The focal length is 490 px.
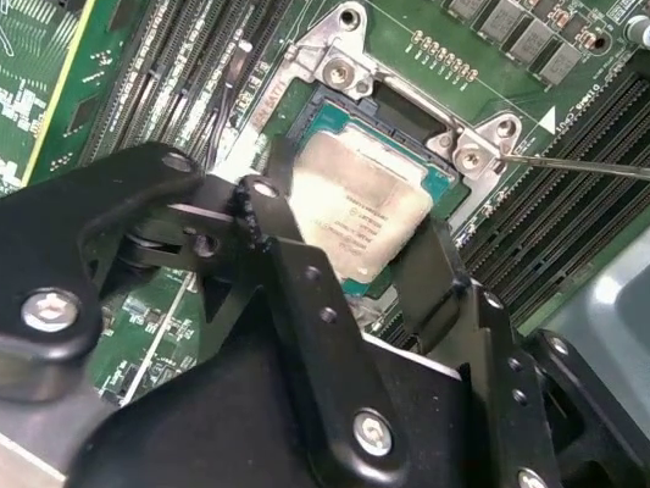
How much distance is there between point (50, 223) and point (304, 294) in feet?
0.137

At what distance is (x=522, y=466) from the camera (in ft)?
0.240

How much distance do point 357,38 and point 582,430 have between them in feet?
0.359

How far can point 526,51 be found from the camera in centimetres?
12.8

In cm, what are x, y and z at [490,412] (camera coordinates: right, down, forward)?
(2.8, 2.8, 8.2)

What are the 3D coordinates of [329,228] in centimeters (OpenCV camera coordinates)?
(0.1, -0.5, 14.9)

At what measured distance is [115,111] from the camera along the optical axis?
141 mm

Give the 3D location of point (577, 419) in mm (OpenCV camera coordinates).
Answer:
(53, 37, 103)

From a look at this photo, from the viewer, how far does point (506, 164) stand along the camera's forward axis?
0.149 metres

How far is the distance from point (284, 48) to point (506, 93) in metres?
0.066

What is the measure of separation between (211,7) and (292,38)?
2.3cm

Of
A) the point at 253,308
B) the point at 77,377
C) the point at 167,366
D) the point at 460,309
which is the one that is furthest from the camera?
the point at 167,366

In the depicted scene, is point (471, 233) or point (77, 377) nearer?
point (77, 377)

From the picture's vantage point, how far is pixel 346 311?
8.4cm

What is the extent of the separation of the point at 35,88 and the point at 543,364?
159mm

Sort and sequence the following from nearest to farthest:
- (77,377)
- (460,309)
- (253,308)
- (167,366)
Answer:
(77,377)
(253,308)
(460,309)
(167,366)

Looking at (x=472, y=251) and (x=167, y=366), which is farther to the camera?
(x=167, y=366)

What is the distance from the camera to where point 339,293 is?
88mm

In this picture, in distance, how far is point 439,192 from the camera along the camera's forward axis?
0.151m

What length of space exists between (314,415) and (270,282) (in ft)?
0.094

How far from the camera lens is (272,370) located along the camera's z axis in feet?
0.247

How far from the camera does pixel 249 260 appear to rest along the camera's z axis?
3.86 inches

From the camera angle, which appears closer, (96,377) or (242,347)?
(242,347)
